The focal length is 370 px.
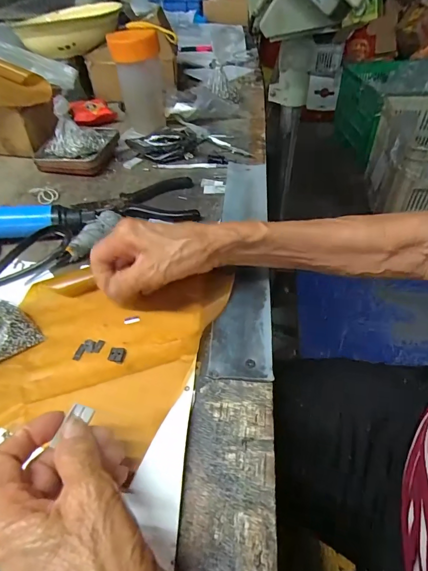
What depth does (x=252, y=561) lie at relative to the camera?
206 millimetres

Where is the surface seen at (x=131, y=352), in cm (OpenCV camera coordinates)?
(-6.9, 5.6, 30.5)

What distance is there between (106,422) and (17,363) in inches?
4.05

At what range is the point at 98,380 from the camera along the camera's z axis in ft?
0.934

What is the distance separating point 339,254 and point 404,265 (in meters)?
0.059

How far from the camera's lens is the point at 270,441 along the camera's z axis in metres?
0.253

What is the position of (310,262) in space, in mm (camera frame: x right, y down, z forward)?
(86, -20, 328)

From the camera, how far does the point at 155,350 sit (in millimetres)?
302

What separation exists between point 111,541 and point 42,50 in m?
0.826

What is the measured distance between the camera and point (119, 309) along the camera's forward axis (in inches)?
13.23

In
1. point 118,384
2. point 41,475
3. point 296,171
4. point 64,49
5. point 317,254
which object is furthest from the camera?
point 296,171

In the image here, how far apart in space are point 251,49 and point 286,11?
39.7cm

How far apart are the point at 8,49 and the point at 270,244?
25.46 inches

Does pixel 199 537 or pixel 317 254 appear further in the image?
pixel 317 254

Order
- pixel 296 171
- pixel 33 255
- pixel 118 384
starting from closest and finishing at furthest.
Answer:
1. pixel 118 384
2. pixel 33 255
3. pixel 296 171

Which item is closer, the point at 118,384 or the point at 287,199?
the point at 118,384

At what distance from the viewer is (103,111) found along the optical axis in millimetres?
651

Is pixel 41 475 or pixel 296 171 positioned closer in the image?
pixel 41 475

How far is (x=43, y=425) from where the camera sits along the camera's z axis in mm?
209

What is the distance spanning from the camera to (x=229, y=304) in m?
0.330

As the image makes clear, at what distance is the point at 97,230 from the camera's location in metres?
0.389

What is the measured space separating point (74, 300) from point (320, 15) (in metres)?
0.494

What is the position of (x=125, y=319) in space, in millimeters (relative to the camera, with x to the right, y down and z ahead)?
(-80, 30, 330)
